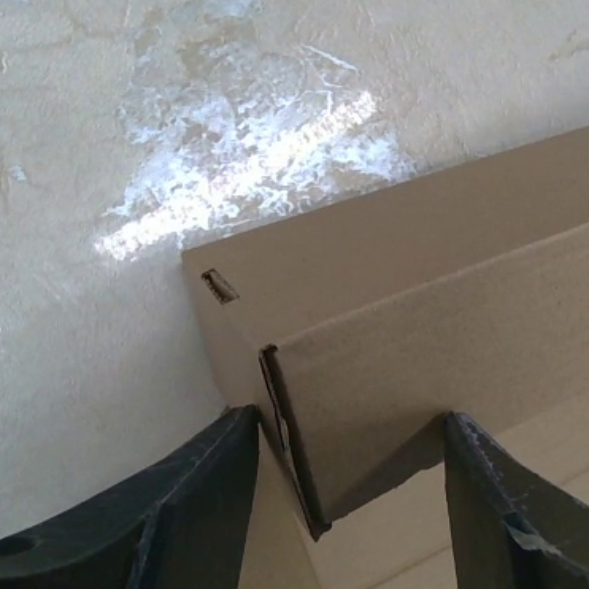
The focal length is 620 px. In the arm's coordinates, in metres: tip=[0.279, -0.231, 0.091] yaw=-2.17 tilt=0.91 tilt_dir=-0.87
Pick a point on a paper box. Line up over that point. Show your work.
Paper box: pixel (485, 289)
Where the gripper would land: (349, 421)
Gap right in the image ≈ 0.025 m
Gap up in the image ≈ 0.031 m
Image right, in the arm's axes = (cos(yaw), sin(yaw)) = (cos(-2.17), sin(-2.17)) = (-0.564, -0.826)
Image up, in the arm's axes = (-sin(yaw), cos(yaw)) = (0.826, -0.564)
Move = gap right * image right + gap up * image up = 0.025 * (-0.564, -0.826) + 0.031 * (0.826, -0.564) = (0.012, -0.038) m
New position = tip + move = (0.279, -0.231) + (0.012, -0.038) = (0.291, -0.269) m
Distance to move = sqrt(0.012^2 + (-0.038)^2) = 0.040 m
Lined up to begin with (within 0.02 m)? 0.040 >= 0.02, so no
